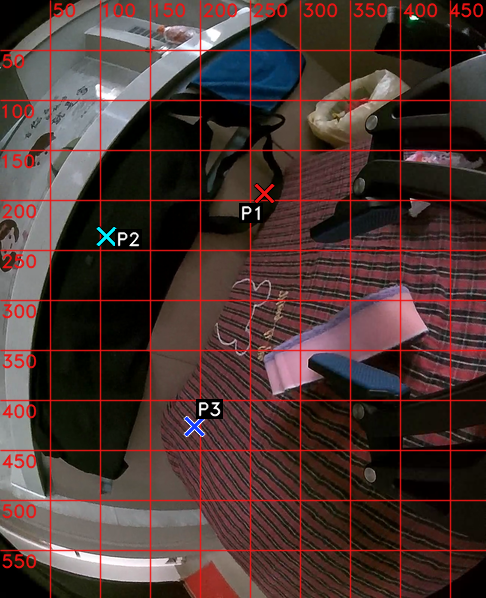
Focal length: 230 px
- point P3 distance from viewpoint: 29.9 cm
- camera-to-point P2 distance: 25.7 cm
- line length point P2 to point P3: 29.9 cm
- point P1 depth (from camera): 37.9 cm
